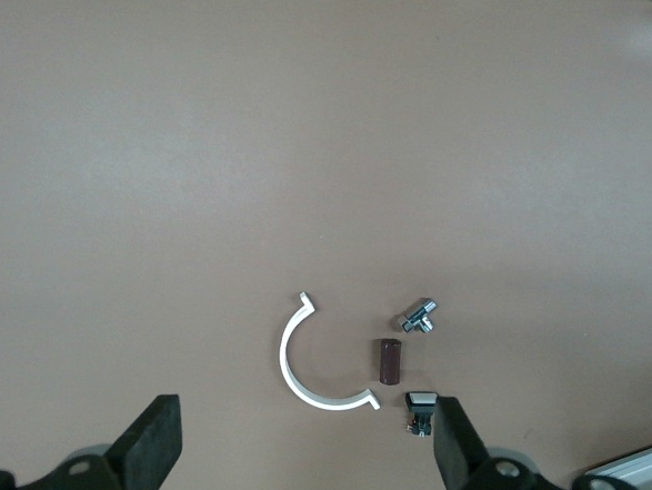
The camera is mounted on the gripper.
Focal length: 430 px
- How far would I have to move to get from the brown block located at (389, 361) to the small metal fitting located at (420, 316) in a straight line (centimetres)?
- About 7.8 cm.
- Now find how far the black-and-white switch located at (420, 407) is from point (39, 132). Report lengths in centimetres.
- About 65.1 cm.
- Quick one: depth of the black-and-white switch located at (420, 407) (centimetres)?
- About 60.9 cm.
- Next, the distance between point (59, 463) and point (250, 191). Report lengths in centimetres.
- About 48.8 cm.
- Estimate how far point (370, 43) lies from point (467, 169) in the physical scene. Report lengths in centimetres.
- About 22.0 cm.
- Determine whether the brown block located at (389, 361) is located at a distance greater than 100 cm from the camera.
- No.
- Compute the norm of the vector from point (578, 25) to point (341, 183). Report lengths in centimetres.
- About 40.3 cm.
